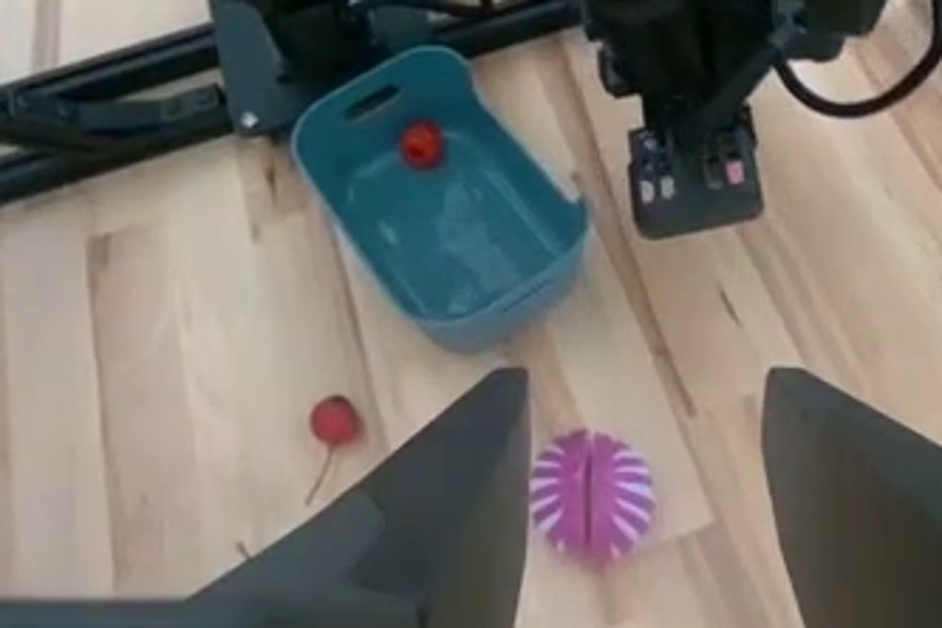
**Must the end effector translate rightward to align with the shallow teal plastic tupperware near x=462, y=230?
a: Yes b: No**
b

**How far forward of the tool tip is the shallow teal plastic tupperware near x=462, y=230, along the tool axis?
a: 18.4 centimeters b: 76.9 centimeters c: 37.6 centimeters**
c

